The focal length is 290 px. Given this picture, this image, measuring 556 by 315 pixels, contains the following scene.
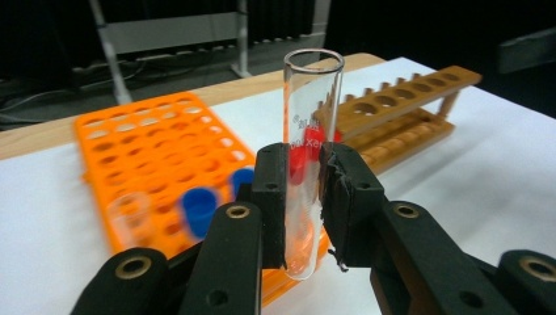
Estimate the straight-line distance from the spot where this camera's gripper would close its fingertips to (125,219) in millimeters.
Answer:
139

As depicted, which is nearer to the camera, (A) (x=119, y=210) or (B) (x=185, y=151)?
(A) (x=119, y=210)

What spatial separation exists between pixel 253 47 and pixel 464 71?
2.184m

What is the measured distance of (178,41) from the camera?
1595 millimetres

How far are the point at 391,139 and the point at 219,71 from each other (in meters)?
1.783

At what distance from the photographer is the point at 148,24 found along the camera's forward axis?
1463mm

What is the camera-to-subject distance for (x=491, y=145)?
0.378m

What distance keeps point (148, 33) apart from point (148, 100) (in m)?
1.428

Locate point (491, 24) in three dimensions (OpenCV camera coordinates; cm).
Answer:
(64.4, -40.4, 85.3)

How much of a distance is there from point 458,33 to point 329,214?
3.674 feet

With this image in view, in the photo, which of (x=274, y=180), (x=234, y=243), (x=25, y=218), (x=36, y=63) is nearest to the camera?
(x=234, y=243)

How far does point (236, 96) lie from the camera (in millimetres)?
471

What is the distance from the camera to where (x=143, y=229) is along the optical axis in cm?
18.5

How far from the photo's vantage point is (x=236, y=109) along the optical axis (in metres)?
0.400

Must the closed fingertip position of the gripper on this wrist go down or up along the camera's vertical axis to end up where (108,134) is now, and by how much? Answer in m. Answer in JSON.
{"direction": "up", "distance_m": 0.029}

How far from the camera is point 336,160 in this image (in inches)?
3.49

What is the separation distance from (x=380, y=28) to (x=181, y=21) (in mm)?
1031

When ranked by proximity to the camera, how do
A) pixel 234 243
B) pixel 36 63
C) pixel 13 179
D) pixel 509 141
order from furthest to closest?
pixel 36 63 → pixel 509 141 → pixel 13 179 → pixel 234 243

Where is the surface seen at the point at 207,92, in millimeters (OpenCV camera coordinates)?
(-117, -109, 475)

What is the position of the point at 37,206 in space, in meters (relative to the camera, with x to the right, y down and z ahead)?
(-0.213, 0.043, 0.250)

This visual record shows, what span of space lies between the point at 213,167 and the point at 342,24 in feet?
4.516

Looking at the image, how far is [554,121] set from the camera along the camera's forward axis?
1.440 ft

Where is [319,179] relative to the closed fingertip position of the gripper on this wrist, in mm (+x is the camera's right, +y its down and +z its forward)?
(3, -1, -30)

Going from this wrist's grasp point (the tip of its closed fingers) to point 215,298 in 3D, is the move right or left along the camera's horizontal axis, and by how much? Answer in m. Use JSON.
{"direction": "left", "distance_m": 0.020}

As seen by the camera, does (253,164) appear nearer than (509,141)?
Yes

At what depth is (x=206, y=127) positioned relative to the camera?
0.278m

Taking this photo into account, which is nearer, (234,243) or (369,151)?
(234,243)
